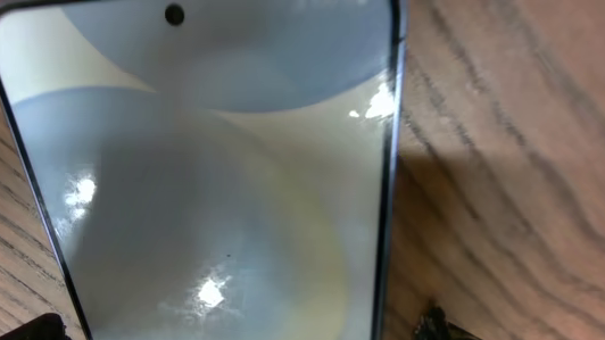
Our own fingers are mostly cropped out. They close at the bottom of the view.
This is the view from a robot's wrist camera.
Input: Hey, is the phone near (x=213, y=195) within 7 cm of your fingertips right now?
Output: Yes
